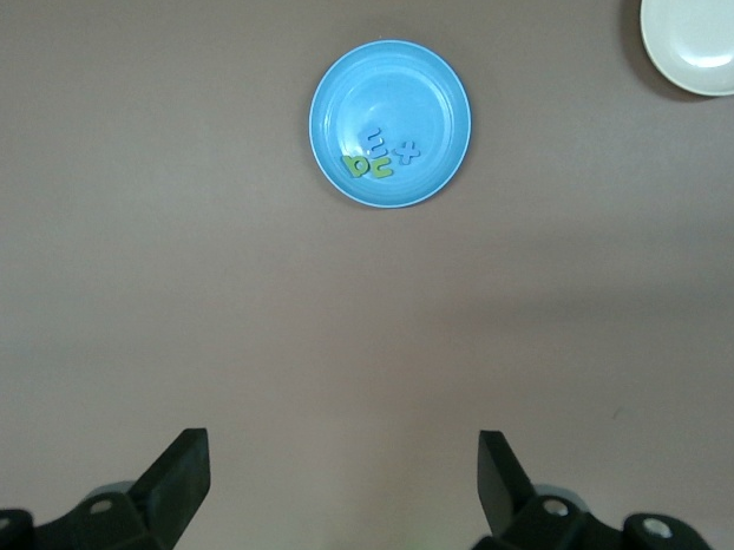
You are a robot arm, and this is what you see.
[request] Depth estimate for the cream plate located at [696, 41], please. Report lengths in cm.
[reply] 55.1 centimetres
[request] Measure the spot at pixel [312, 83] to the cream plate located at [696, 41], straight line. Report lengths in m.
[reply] 0.472 metres
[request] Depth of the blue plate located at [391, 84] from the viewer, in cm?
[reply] 57.6 centimetres
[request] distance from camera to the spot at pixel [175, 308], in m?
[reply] 0.643 metres
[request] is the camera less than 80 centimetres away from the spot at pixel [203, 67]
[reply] yes
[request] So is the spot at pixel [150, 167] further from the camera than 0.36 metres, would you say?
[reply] yes
